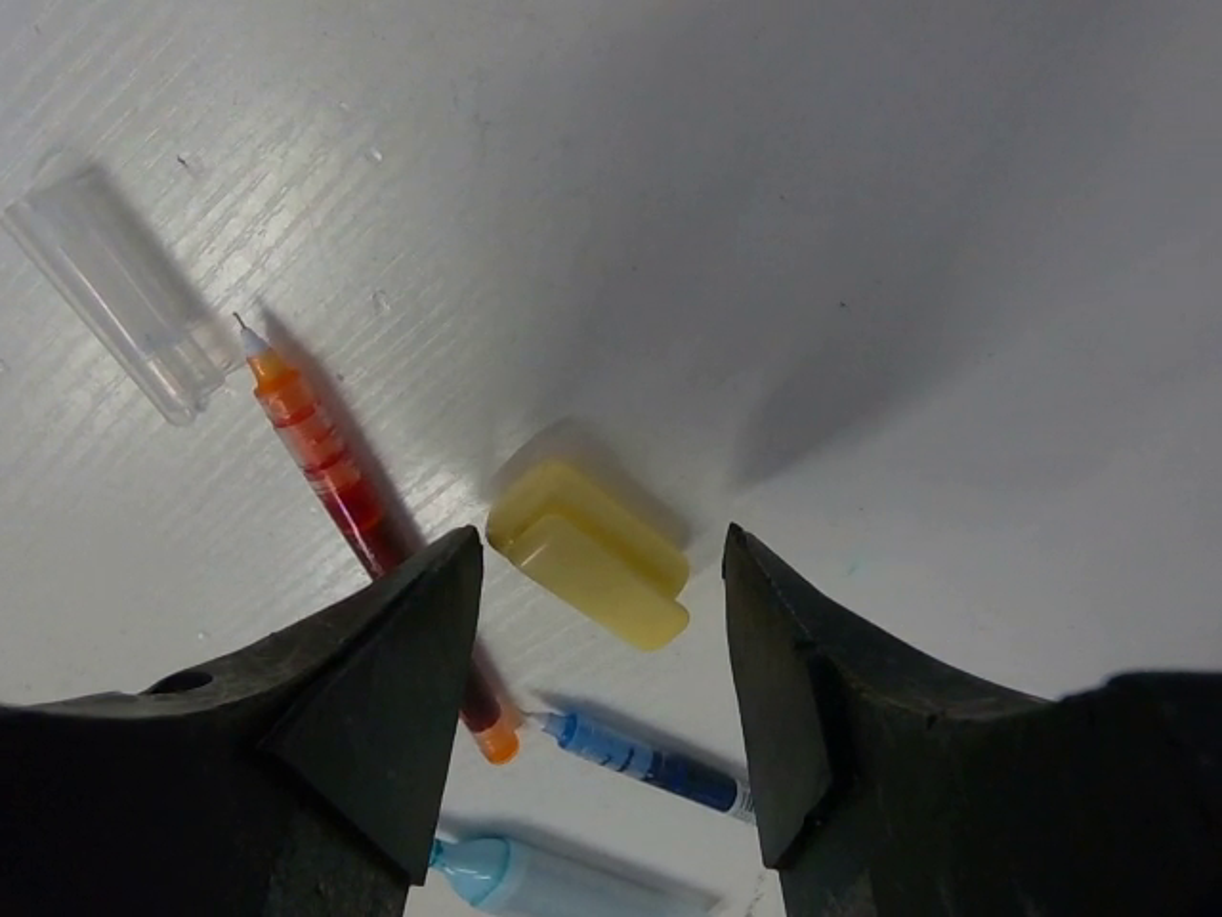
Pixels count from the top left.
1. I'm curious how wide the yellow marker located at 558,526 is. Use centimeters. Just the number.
2.1
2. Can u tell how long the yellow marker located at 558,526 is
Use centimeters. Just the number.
4.6
